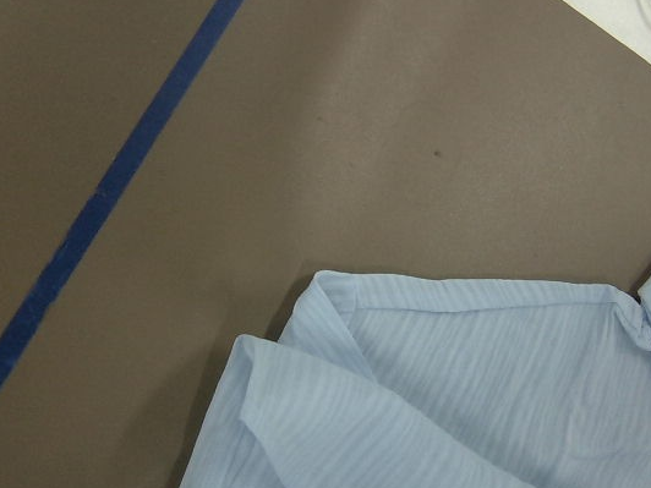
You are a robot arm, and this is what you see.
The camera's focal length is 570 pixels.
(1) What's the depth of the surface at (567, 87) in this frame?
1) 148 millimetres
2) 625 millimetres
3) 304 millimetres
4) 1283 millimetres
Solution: 3) 304 millimetres
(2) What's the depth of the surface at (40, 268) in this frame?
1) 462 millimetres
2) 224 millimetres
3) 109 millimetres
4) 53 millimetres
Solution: 2) 224 millimetres
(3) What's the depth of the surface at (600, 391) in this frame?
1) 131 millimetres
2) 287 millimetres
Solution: 2) 287 millimetres
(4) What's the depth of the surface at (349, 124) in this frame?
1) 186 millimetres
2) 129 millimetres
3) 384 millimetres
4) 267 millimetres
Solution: 4) 267 millimetres
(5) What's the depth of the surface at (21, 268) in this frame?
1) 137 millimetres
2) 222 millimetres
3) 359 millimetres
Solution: 2) 222 millimetres
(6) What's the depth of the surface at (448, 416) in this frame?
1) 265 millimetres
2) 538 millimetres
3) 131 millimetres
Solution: 1) 265 millimetres
